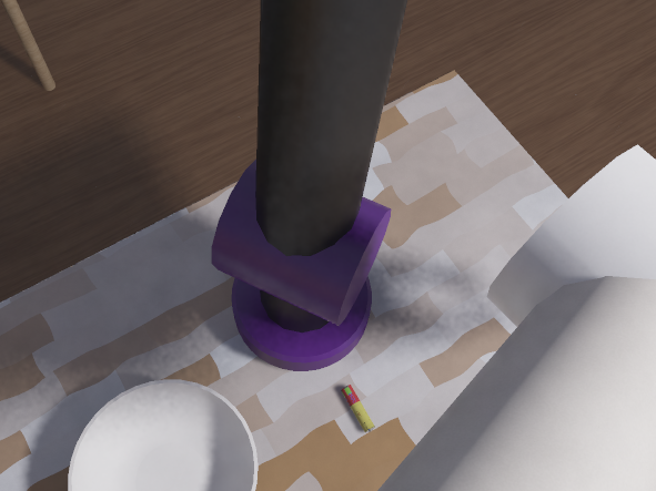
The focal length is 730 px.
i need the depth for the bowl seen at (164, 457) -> 63.2 centimetres.
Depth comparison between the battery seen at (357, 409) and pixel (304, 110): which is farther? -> The battery seen at (357, 409).
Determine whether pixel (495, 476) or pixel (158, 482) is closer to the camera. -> Pixel (495, 476).
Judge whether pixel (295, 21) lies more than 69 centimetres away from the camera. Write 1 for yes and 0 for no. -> 0
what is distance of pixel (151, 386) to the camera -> 62.2 centimetres.
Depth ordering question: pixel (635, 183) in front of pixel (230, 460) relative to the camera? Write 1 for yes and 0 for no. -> 1
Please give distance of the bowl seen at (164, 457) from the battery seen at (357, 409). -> 17.5 centimetres.
